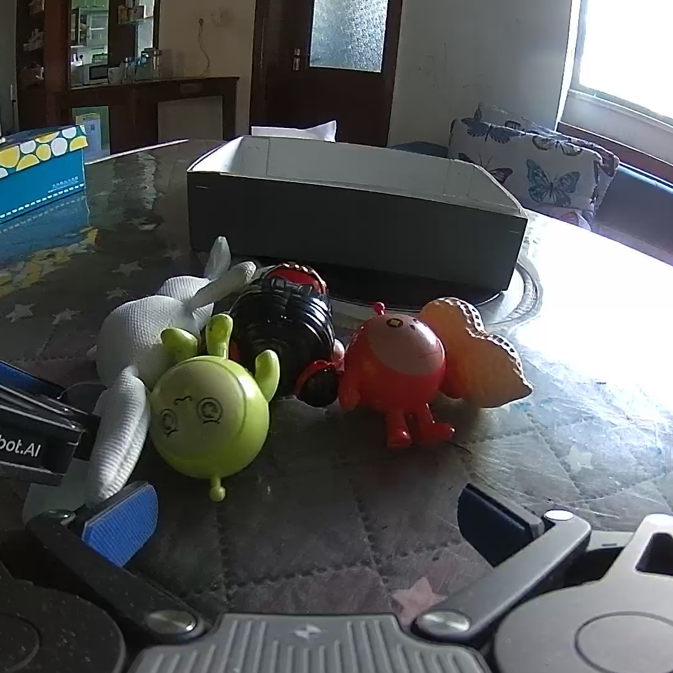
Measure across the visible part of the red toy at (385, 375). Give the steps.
Real size ≈ 5.2 cm
Opposite edges: (339, 381), (446, 368)
Size in pixels = √((446 − 339)² + (381 − 368)²) = 108 px
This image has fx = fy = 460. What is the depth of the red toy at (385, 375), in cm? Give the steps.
Depth = focal length × real size ÷ size in pixels = 460 × 5.2 ÷ 108 = 22.1 cm
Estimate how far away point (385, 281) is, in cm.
37.6
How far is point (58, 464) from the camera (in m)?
0.130
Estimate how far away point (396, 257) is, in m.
0.383
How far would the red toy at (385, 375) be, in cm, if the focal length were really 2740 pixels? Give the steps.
Depth = focal length × real size ÷ size in pixels = 2740 × 5.2 ÷ 108 = 131.9 cm
